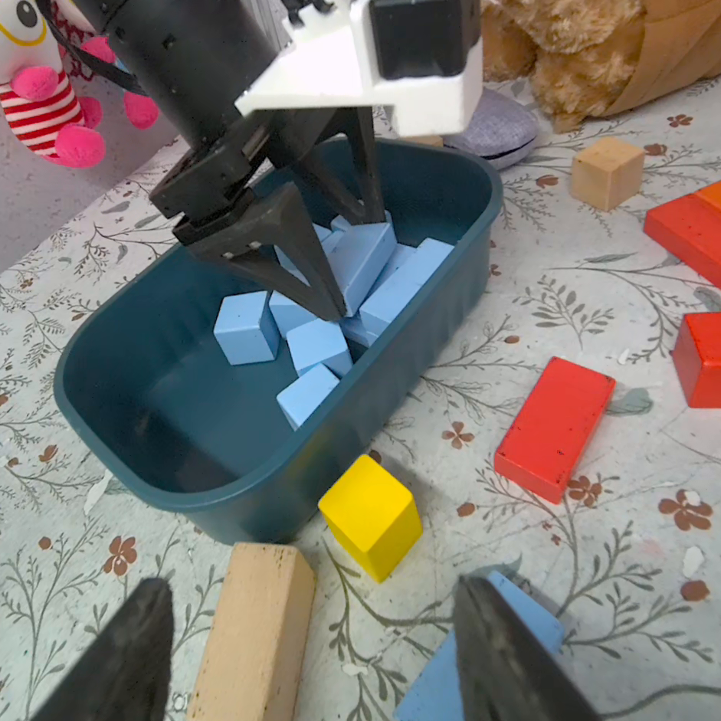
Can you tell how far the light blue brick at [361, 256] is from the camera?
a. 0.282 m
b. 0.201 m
a
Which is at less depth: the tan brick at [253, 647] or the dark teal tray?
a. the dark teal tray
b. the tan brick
b
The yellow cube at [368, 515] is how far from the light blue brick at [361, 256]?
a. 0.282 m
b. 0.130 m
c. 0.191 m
b
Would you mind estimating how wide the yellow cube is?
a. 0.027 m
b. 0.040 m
b
